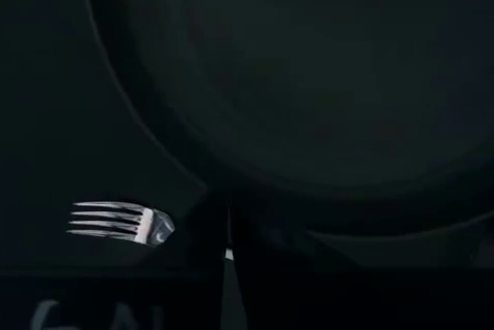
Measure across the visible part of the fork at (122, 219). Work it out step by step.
Physical span ~ 2.2 cm
Opposite edges: (119, 239), (125, 202)
Span in the image = sqrt((125 - 119)**2 + (239 - 202)**2) = 37 px
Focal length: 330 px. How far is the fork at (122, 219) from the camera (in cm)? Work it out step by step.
Distance from the camera = focal length * physical span / span in the image = 330 * 2.2 / 37 = 19.6 cm
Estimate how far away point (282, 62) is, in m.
0.173
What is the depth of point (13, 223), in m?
0.194
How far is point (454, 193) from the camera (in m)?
0.170
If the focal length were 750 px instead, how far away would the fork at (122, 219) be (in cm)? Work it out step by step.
Distance from the camera = focal length * physical span / span in the image = 750 * 2.2 / 37 = 44.6 cm
